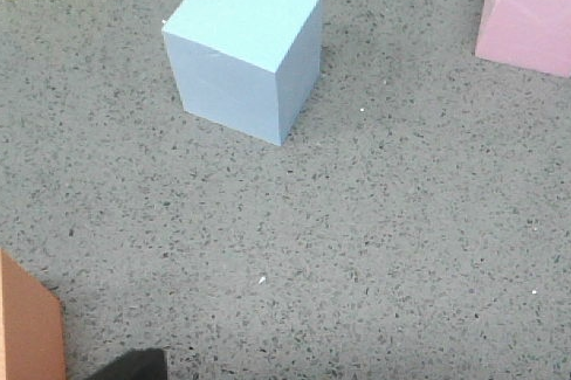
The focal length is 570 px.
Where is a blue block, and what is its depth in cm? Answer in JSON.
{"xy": [243, 54], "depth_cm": 27.5}
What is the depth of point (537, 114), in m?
0.354
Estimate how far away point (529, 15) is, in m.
0.333
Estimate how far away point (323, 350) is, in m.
0.279
